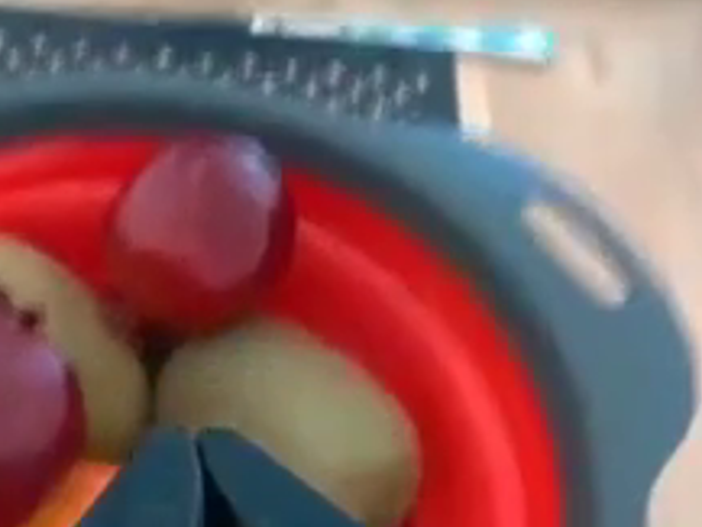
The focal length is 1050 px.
How much farther off is the surface at [17, 114] than the surface at [114, 525]? Answer: Approx. 17.5 cm
When you look at this photo, can you tell me which of the two, the surface at [613, 418] or the surface at [33, 185], is positioned farther away from the camera that took it? Answer: The surface at [33, 185]
Depth to the surface at [464, 357], please. Answer: Approx. 25.8 cm
Distance from the surface at [153, 337] to the surface at [496, 509]? Answer: Approx. 8.7 cm
What distance separates the surface at [496, 509] from the camera? Answer: Approx. 24.1 cm
What's the straight distance from the surface at [613, 418] over to the surface at [464, 357]? Answer: Approx. 4.3 cm
What distance is the surface at [153, 337] from the camera at? Answer: Approx. 25.6 cm
